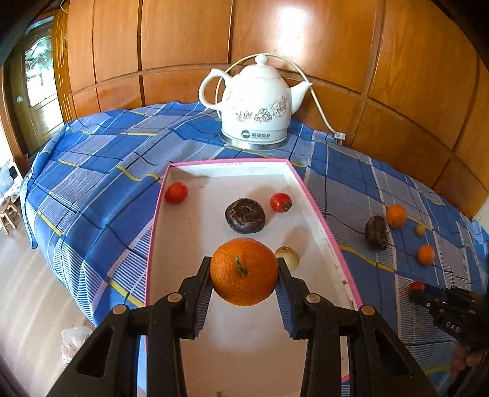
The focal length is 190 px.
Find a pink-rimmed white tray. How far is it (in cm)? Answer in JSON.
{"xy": [318, 211], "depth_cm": 21.7}
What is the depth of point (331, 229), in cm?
22.9
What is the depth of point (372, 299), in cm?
16.3
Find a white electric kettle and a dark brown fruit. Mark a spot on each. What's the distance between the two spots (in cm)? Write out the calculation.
White electric kettle: at (257, 107), depth ≈ 30.2 cm
Dark brown fruit: at (245, 211), depth ≈ 21.1 cm
Offset in the image plane ≈ 19.2 cm
Depth offset = 30.2 - 21.1 = 9.1 cm
Total distance = sqrt(offset in the image plane^2 + depth offset^2) = sqrt(19.2^2 + 9.1^2) = 21.2 cm
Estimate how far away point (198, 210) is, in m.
0.239
